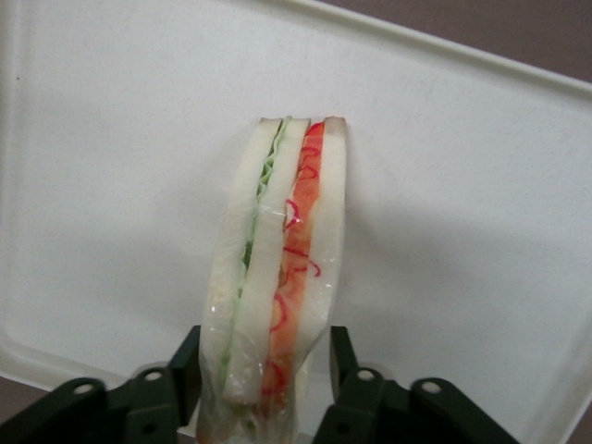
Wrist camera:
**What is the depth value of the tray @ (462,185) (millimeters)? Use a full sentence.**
From where the picture was taken, the tray @ (462,185) is about 194 mm away.

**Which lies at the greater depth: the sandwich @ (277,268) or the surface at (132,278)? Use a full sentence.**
Of the sandwich @ (277,268) and the surface at (132,278), the one farther from the camera is the surface at (132,278).

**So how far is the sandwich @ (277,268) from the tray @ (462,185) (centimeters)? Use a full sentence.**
The vector from the sandwich @ (277,268) to the tray @ (462,185) has a length of 12.1 cm.

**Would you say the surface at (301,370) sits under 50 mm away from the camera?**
No

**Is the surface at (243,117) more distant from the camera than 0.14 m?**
Yes

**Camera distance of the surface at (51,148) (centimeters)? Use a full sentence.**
Looking through the camera, the surface at (51,148) is about 20.9 cm away.

